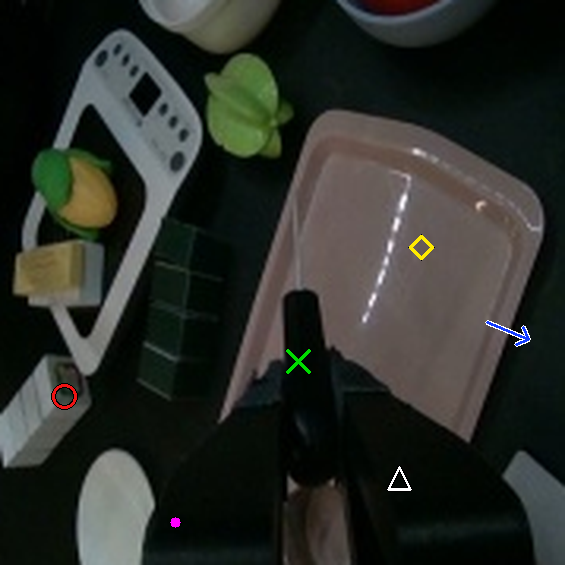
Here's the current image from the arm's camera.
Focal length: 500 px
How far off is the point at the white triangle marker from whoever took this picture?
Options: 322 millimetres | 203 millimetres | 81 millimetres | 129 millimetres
81 millimetres

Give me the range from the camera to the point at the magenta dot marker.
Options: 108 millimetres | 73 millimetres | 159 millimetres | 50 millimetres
73 millimetres

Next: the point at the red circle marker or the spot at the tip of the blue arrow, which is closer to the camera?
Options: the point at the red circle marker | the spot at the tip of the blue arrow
the spot at the tip of the blue arrow

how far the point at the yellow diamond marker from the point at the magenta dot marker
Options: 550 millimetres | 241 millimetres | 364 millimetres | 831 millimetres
241 millimetres

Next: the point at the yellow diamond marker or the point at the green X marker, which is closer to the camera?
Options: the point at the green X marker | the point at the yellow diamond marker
the point at the green X marker

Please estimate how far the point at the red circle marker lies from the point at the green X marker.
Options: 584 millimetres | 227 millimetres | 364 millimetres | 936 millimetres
364 millimetres

